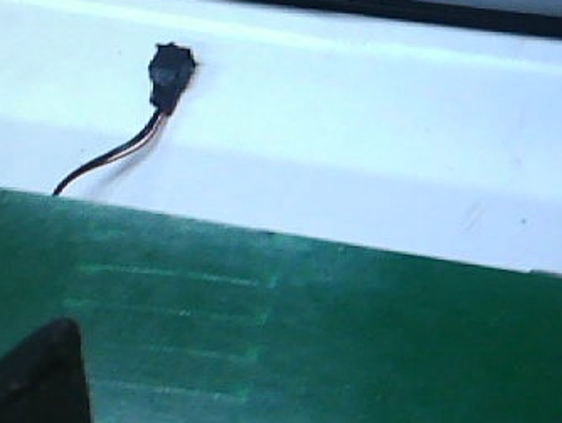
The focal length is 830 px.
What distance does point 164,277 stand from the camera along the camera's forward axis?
32.4cm

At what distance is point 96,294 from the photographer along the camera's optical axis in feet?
1.07

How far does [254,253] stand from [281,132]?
123 millimetres

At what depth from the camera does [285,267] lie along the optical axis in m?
0.32

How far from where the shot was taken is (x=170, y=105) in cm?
44.3

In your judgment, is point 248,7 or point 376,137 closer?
point 376,137

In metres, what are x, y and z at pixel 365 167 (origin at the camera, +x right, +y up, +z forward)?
(0.043, 0.022, 0.417)

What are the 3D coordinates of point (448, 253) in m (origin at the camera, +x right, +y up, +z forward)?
(0.079, -0.020, 0.389)

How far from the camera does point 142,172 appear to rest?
0.43m

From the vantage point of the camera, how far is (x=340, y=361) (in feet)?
0.99

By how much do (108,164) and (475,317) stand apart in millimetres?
218

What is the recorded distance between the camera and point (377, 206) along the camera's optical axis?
406 millimetres

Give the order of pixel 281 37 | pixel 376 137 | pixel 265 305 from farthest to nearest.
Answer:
1. pixel 281 37
2. pixel 376 137
3. pixel 265 305

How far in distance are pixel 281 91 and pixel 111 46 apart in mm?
105

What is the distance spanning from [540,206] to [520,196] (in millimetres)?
11

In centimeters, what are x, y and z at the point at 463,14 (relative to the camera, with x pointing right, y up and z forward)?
(10.3, 11.1, 45.5)

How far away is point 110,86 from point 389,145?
6.24 inches

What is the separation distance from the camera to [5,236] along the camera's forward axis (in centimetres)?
34.1

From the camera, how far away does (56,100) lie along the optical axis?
460 millimetres

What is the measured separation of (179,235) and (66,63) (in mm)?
186

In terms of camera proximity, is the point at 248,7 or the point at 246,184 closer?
the point at 246,184

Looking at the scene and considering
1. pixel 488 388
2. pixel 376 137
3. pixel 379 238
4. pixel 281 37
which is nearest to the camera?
pixel 488 388

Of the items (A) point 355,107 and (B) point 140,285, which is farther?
(A) point 355,107
